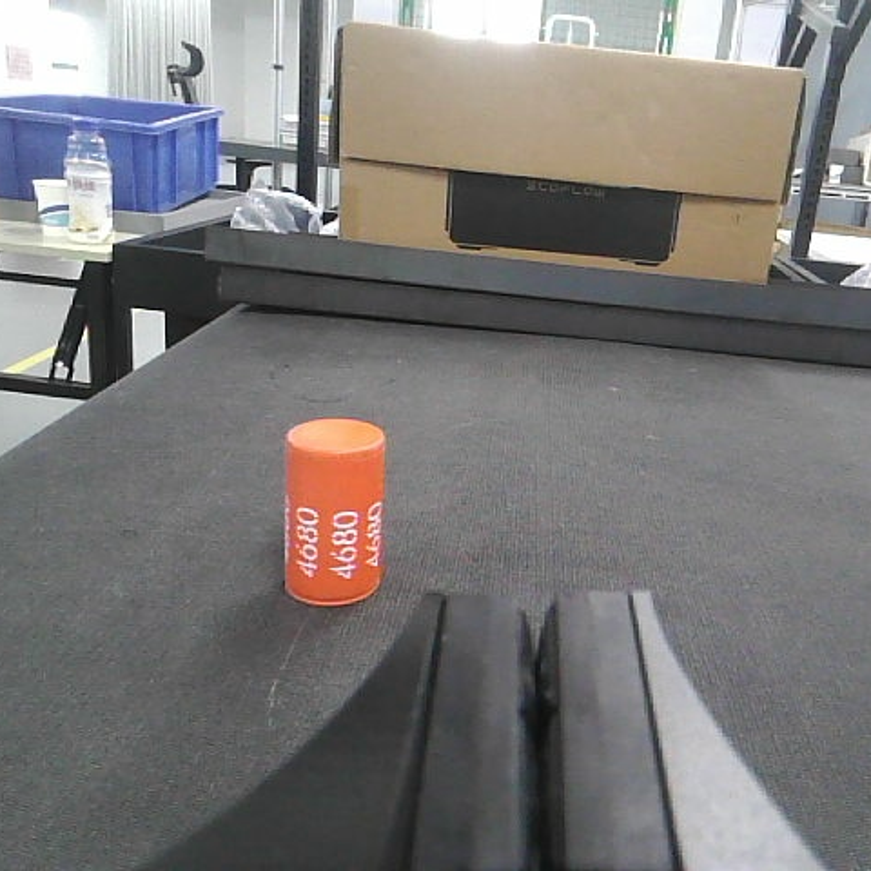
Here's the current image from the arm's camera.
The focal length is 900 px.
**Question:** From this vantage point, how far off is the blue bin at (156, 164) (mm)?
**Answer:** Maybe 1545 mm.

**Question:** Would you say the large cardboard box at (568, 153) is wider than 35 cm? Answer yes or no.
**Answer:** No.

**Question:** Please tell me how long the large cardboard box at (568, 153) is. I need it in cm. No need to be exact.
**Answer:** Maybe 47 cm.

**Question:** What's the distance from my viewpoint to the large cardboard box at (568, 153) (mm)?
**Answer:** It's 919 mm away.

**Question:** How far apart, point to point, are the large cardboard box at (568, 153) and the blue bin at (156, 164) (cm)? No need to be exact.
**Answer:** roughly 93 cm

